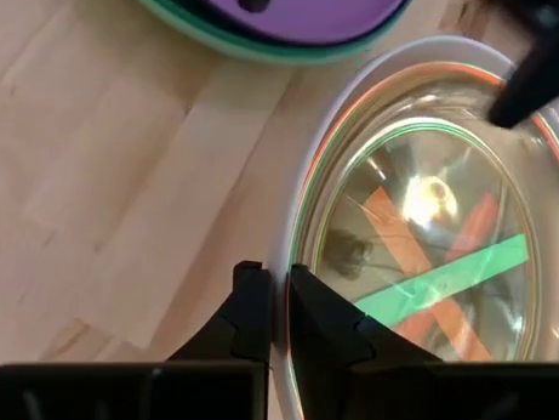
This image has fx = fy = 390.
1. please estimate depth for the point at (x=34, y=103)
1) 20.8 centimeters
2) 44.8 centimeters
1
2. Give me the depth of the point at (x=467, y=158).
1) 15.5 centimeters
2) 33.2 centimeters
1
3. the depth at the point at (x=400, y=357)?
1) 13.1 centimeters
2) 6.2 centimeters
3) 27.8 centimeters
2
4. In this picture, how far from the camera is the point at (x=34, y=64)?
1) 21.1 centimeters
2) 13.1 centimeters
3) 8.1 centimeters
1
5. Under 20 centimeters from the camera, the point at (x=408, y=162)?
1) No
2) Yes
2
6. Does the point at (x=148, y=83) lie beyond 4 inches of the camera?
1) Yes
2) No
1
